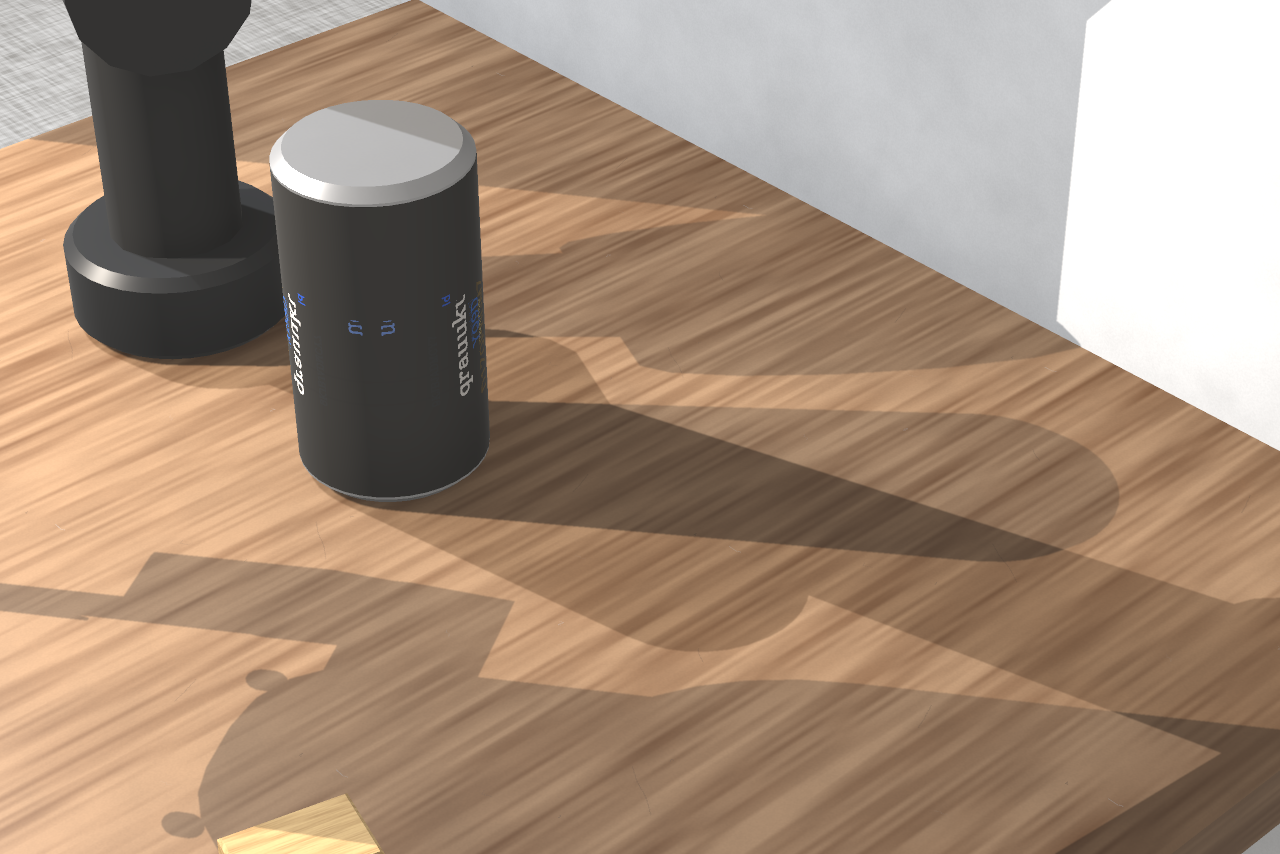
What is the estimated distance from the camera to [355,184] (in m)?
0.744

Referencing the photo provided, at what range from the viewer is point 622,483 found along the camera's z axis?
822 millimetres

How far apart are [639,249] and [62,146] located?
259mm

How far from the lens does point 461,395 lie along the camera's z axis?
799mm

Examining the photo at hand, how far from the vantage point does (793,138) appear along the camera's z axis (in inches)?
38.14

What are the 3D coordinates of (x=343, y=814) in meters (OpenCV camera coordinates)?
(-0.080, 0.104, 0.646)

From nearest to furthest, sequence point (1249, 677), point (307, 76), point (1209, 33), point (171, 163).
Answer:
point (1249, 677)
point (1209, 33)
point (171, 163)
point (307, 76)

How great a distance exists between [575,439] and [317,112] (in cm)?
14.8

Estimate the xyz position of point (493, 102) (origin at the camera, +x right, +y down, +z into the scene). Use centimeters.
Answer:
(-6.4, -14.2, 105.1)

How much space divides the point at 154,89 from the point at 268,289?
0.293ft

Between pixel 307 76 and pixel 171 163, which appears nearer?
pixel 171 163

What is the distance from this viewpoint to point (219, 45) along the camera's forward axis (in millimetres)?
825

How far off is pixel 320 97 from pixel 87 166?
110 mm

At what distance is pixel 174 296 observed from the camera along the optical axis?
865 mm

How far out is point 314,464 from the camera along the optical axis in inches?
32.03

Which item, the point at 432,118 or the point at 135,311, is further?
the point at 135,311

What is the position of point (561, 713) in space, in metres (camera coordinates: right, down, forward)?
(-0.024, 0.087, 0.726)

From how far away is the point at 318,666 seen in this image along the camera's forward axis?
744 mm

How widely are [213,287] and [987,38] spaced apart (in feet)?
0.962

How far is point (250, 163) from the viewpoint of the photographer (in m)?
1.007

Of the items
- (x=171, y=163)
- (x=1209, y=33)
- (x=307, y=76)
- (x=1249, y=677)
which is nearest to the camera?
(x=1249, y=677)

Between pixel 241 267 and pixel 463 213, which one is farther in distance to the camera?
pixel 241 267

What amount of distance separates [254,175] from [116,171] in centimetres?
14.0
